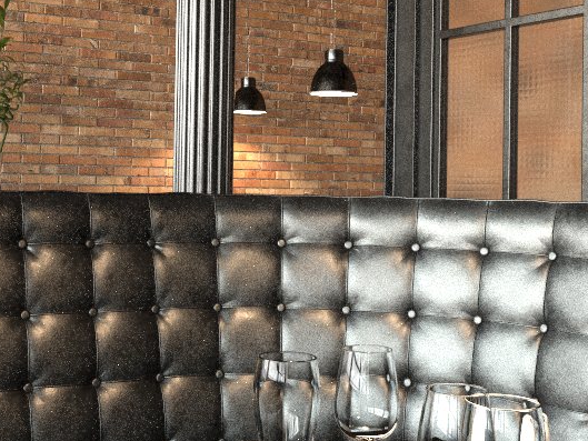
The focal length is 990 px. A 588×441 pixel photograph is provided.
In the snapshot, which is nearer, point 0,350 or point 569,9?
point 0,350

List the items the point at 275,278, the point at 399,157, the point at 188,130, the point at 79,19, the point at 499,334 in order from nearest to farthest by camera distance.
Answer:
1. the point at 499,334
2. the point at 275,278
3. the point at 188,130
4. the point at 399,157
5. the point at 79,19

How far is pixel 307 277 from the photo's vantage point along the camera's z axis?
8.73ft

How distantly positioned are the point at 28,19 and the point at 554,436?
5.51m

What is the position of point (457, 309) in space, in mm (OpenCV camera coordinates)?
(410, 223, 2552)

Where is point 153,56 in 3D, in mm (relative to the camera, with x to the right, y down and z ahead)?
(-1067, -1254, 7409)

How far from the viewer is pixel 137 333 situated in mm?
2511

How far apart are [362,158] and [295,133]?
28.5 inches

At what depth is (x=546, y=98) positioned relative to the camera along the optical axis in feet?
10.1

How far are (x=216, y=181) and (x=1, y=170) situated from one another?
4053 mm

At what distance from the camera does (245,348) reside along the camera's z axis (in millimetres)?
2618

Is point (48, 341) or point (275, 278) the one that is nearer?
point (48, 341)

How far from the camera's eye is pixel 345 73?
573cm

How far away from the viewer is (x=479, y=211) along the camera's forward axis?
2570 mm

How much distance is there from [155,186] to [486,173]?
4.53 meters

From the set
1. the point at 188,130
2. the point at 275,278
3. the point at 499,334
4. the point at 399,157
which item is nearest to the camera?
the point at 499,334

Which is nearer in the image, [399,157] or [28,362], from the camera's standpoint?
[28,362]

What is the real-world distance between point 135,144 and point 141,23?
924 millimetres

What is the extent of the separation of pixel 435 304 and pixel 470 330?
0.36 ft

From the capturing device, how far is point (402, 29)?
3611mm

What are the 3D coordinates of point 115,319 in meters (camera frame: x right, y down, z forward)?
(-0.45, 0.25, 2.49)

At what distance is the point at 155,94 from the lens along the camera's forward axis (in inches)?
293

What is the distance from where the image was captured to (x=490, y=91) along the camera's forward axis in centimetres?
326
